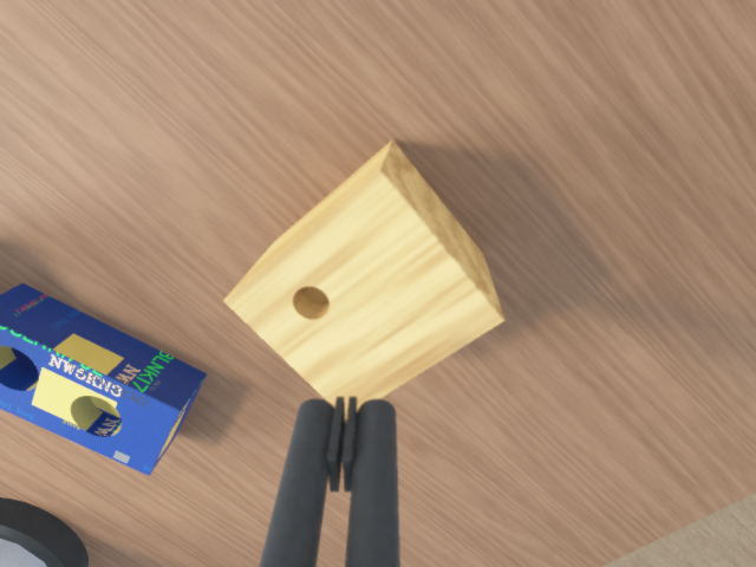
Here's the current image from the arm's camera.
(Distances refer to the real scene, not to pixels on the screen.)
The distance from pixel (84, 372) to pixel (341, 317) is 13.8 cm.
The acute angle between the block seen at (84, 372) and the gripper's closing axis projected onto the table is 30°.
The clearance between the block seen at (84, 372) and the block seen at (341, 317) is 8.1 cm.
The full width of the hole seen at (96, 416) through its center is 2.5 cm.
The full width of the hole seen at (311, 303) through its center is 1.2 cm.
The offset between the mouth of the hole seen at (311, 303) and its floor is 1.1 cm.
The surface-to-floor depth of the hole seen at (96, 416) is 1.4 cm.
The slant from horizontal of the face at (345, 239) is 0°.
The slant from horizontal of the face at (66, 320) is 90°.
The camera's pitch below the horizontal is 65°.
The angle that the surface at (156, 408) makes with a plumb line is 89°.
